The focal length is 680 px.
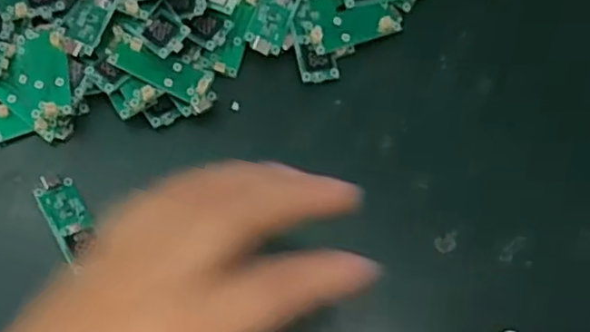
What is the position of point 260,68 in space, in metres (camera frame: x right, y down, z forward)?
(-0.017, -0.049, 0.338)

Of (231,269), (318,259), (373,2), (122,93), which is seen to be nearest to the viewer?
(231,269)

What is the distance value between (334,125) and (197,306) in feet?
0.501

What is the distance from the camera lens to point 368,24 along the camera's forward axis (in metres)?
0.345

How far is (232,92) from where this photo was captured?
335 mm

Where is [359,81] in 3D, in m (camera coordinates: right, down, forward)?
(0.032, -0.042, 0.338)

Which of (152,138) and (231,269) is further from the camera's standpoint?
(152,138)

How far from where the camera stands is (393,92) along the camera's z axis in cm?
33.9

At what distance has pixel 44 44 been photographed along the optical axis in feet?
1.053

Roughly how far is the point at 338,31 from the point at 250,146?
0.237 feet

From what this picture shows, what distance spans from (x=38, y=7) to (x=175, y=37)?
78 millimetres

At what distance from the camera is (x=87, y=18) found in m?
0.321

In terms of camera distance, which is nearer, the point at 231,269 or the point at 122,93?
the point at 231,269

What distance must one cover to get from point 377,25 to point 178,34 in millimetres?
101

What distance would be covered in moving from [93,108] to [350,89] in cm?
12.7

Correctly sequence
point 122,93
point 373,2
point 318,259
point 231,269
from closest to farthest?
1. point 231,269
2. point 318,259
3. point 122,93
4. point 373,2

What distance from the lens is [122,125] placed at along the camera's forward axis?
0.329m

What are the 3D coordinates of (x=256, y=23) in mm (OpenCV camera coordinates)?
(-19, -70, 332)

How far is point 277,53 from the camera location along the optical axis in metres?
0.335

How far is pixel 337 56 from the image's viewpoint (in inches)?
13.36

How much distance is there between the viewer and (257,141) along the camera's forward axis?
33.2cm

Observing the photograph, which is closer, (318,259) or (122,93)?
(318,259)
